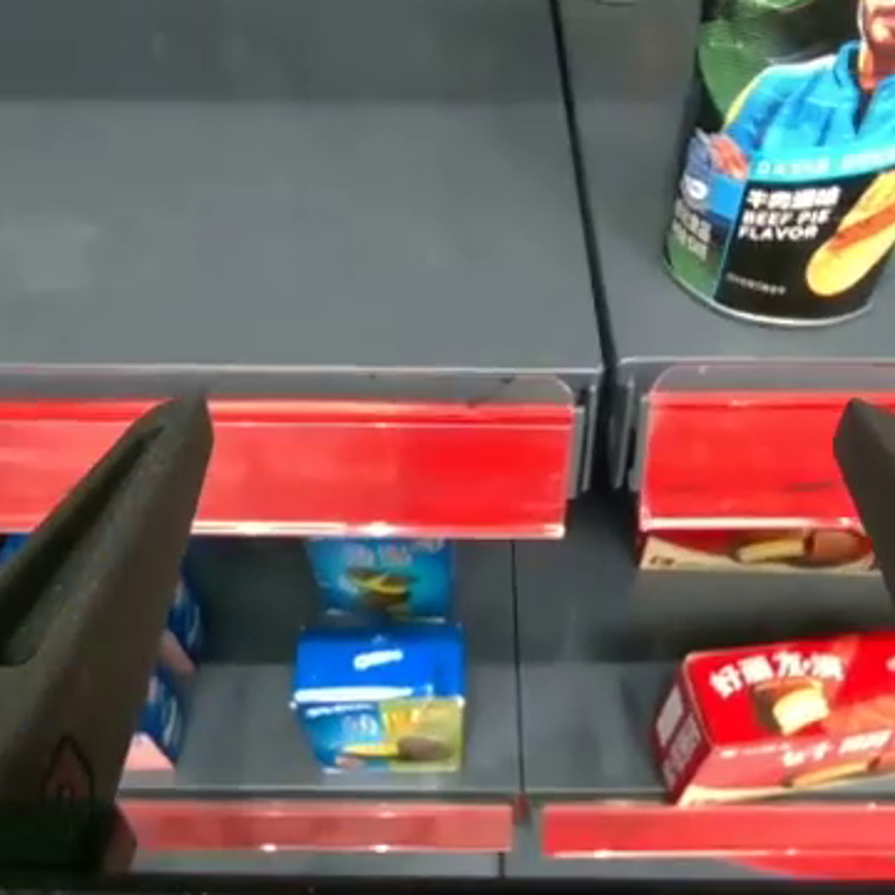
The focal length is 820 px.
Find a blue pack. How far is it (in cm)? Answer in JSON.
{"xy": [379, 679], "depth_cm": 46.3}
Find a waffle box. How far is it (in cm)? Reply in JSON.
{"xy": [791, 717], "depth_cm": 46.9}
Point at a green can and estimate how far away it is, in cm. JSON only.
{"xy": [849, 85], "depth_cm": 18.3}
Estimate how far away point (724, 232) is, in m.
0.219
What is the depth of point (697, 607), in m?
0.618
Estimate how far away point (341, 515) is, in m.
0.239
